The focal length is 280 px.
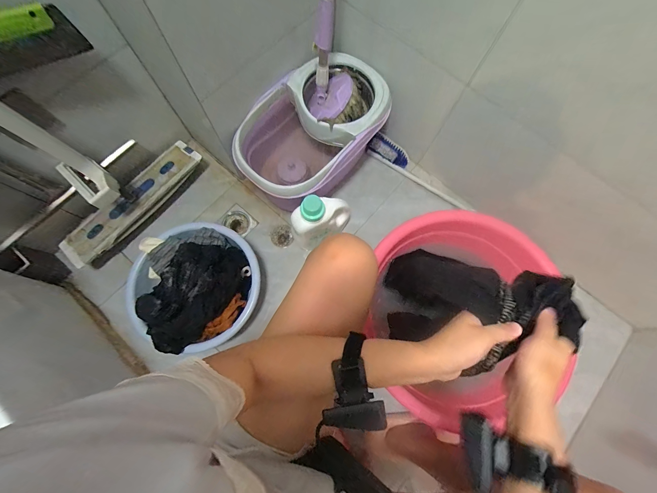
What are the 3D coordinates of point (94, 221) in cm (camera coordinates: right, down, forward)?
(-60.5, -6.5, 72.8)

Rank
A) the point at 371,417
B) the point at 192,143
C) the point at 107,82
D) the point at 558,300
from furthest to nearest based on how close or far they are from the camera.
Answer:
1. the point at 192,143
2. the point at 107,82
3. the point at 558,300
4. the point at 371,417

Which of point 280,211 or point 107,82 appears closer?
point 107,82

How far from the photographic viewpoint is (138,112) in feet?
2.29

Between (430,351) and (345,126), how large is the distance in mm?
576

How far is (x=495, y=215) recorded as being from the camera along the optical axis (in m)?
0.82

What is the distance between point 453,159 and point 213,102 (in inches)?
25.14

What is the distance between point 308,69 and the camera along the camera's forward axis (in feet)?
2.33

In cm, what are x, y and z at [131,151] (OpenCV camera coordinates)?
(-50.5, -24.3, 72.0)

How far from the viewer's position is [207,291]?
0.62m

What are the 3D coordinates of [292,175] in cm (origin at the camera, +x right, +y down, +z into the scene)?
(-9.9, -19.7, 77.6)

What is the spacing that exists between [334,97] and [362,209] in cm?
31.1

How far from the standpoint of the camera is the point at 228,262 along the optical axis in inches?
26.52

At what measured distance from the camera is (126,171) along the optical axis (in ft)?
2.49

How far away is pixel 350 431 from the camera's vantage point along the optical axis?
67.0cm

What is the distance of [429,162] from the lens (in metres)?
0.85

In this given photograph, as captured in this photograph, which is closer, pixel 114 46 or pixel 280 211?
pixel 114 46

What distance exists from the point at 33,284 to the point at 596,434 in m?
1.33

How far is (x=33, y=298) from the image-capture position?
59.7cm

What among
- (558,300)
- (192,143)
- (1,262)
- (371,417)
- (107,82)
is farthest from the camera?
(192,143)

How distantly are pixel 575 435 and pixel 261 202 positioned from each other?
40.90 inches

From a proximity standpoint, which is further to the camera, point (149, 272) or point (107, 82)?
point (149, 272)

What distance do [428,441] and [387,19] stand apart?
980 millimetres
